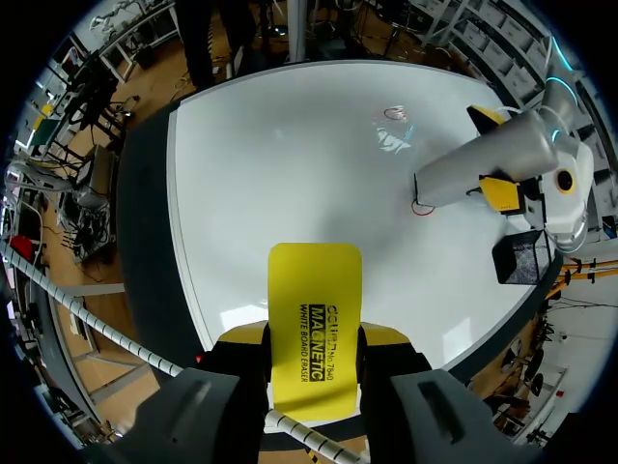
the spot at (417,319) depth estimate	23.4 cm
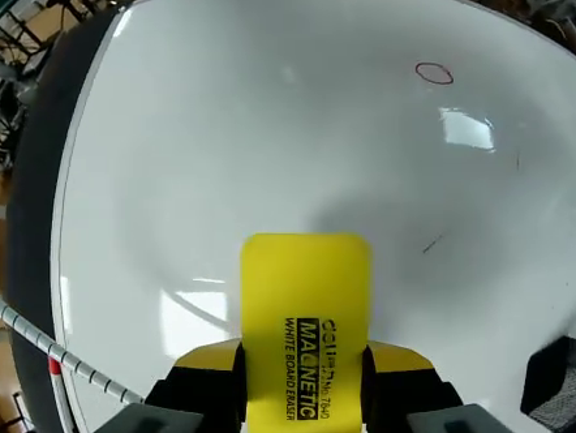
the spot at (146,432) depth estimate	4.0 cm
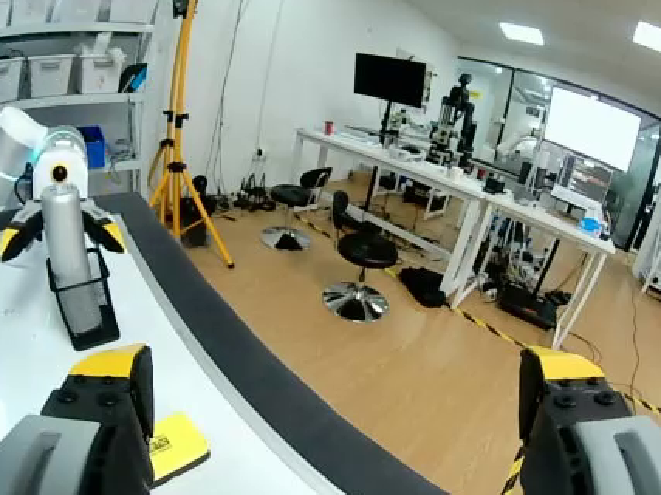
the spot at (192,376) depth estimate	33.5 cm
